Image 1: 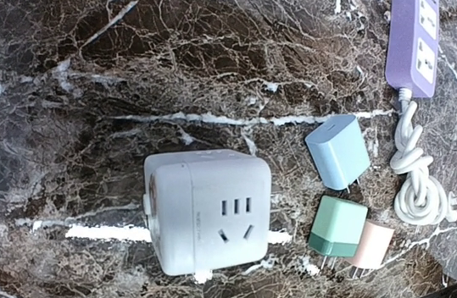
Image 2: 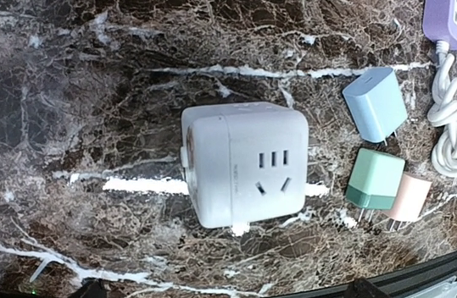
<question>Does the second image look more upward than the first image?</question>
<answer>no</answer>
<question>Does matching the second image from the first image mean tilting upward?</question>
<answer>no</answer>
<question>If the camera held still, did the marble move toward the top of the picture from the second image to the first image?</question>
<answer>no</answer>
